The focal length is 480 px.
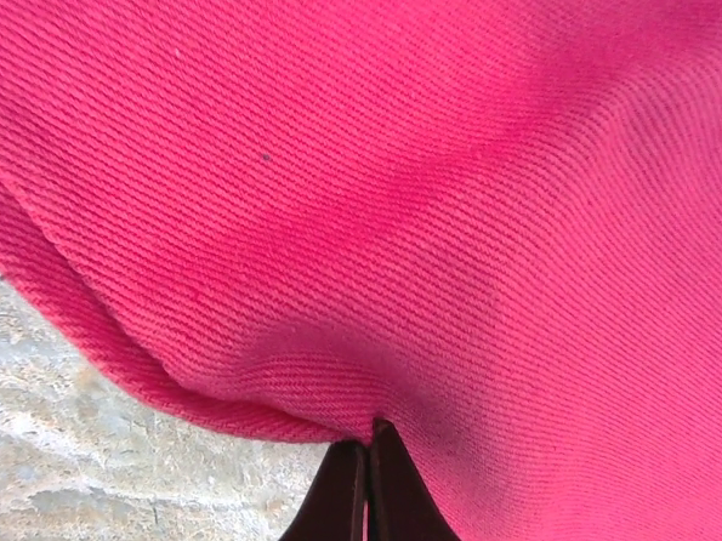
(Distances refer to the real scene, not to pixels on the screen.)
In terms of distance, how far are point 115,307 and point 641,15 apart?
11.5 cm

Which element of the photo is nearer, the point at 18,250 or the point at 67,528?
the point at 18,250

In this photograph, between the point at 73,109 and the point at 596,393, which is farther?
the point at 596,393

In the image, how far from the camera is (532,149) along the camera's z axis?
0.294 ft

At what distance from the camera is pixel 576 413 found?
0.112 m

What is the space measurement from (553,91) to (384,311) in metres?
0.054

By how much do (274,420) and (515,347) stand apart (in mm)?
53

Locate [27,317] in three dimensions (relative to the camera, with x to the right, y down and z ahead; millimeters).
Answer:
(-68, 10, 95)

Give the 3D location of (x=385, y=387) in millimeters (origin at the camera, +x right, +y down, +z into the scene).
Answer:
(5, 25, 100)

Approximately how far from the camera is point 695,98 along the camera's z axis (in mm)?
96

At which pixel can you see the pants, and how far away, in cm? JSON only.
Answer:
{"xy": [448, 223], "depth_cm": 8.8}

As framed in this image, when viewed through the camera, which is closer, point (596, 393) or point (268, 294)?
point (268, 294)

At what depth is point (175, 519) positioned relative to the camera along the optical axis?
12.0 cm

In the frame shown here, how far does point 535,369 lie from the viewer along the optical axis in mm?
103

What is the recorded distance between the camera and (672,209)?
0.335 ft

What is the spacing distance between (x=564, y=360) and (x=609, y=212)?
33 millimetres

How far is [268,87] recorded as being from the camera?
85mm

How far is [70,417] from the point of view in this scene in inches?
4.14
